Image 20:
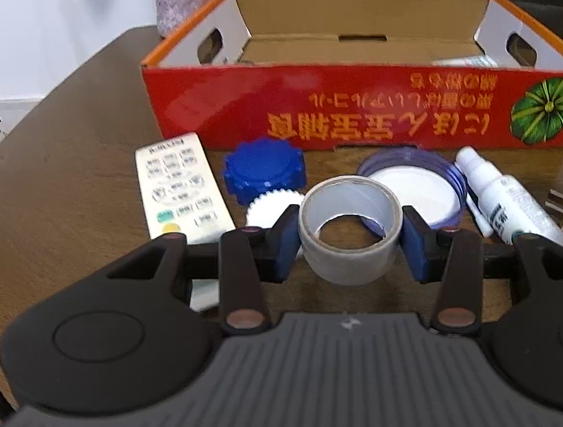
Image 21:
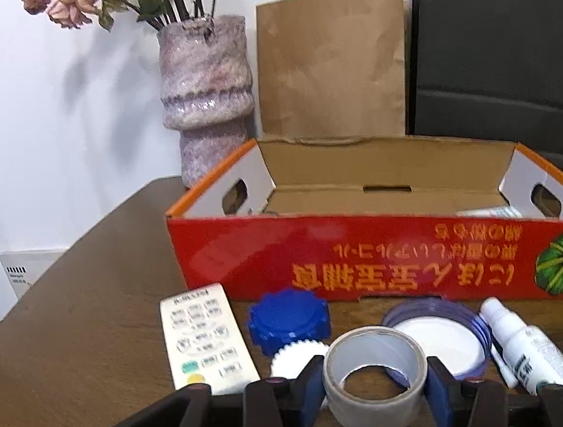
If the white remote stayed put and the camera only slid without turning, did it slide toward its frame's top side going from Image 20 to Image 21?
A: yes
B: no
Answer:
A
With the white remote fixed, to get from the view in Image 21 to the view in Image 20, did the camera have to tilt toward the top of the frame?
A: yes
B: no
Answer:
B
